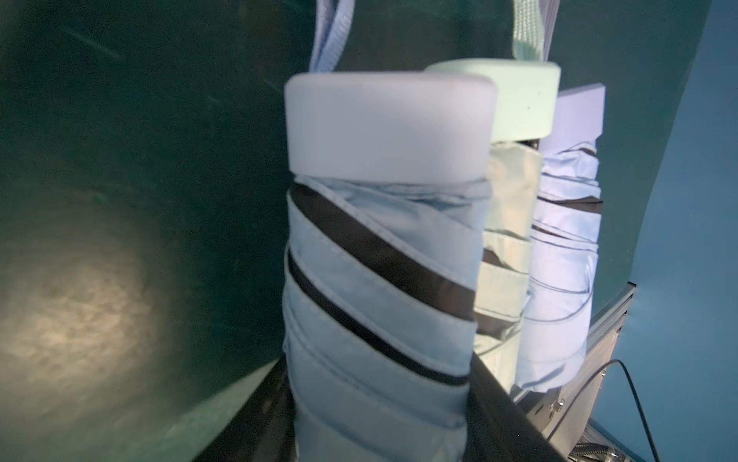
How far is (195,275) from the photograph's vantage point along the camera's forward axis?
8.0 cm

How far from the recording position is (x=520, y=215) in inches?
3.89

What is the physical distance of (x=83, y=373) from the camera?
7.2cm

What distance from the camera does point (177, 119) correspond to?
0.07m

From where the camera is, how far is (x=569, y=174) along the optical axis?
120 millimetres

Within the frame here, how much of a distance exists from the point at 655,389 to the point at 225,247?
0.69m

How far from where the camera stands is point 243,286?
8.8 cm

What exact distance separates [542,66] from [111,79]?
0.12 metres

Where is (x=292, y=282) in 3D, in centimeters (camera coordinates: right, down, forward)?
(-1.9, 1.4, 6.5)

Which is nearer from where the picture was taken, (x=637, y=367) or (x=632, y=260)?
(x=632, y=260)

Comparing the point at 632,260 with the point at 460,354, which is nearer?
the point at 460,354

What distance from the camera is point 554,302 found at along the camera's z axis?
0.13m

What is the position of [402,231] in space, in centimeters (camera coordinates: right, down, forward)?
(0.8, 0.2, 5.7)

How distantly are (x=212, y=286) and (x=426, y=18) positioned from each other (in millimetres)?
117

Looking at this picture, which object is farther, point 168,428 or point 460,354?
point 168,428

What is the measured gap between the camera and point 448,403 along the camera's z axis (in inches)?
2.49

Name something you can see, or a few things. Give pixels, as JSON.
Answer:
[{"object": "light blue umbrella", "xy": [379, 280]}]

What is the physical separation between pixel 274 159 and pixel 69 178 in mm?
47
